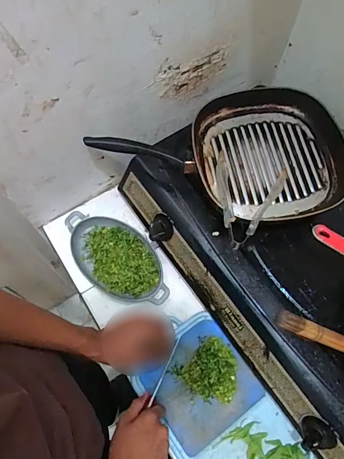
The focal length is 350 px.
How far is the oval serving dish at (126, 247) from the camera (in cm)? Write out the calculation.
Edges: (71, 213), (161, 304)
True size ≈ 25.8 cm
Size in the image = √((161 − 71)² + (304 − 213)²) = 128 px
Distance from the camera = focal length × true size ÷ size in the image = 350 × 25.8 ÷ 128 = 70.5 cm
